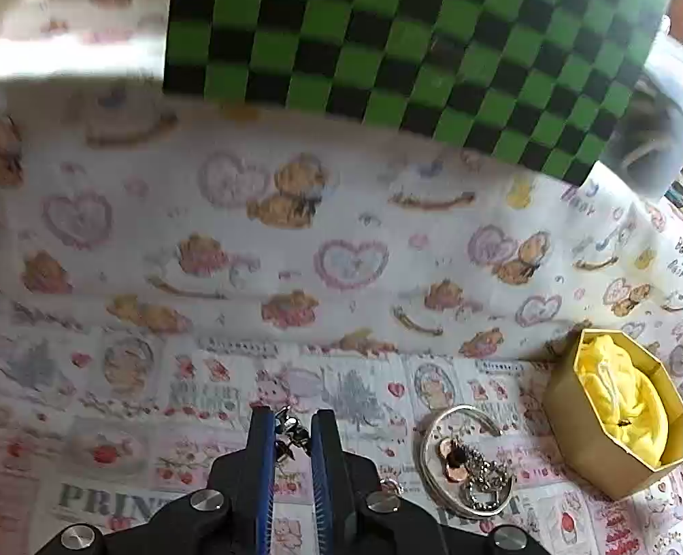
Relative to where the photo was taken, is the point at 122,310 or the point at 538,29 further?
the point at 122,310

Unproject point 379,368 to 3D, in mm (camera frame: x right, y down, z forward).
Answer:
(23, 53, 239)

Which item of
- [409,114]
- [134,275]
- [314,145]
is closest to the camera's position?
[409,114]

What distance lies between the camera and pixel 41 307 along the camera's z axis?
0.188 m

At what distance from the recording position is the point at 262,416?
0.350ft

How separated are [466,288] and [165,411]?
0.560 feet

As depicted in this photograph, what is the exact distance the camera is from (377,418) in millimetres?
215

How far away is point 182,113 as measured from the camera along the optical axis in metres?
0.141

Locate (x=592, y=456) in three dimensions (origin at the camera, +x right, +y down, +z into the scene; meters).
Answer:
(0.161, 0.105, 0.209)

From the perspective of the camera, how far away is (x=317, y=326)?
0.233 meters

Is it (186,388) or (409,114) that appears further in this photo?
(186,388)

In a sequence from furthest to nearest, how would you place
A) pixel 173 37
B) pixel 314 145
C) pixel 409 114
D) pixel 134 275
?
pixel 134 275, pixel 314 145, pixel 409 114, pixel 173 37

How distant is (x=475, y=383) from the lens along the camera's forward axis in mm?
253

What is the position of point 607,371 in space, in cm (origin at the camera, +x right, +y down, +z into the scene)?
(16.9, 5.4, 22.0)

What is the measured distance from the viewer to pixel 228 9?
0.102 metres

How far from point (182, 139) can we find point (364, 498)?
13.9 centimetres

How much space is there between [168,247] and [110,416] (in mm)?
85

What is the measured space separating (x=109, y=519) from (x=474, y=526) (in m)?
0.174

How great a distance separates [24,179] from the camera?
140 millimetres

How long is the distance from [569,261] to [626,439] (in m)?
0.137

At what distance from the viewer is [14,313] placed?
18.6 centimetres

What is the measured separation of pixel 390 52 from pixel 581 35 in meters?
0.074

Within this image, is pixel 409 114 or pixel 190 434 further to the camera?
pixel 190 434
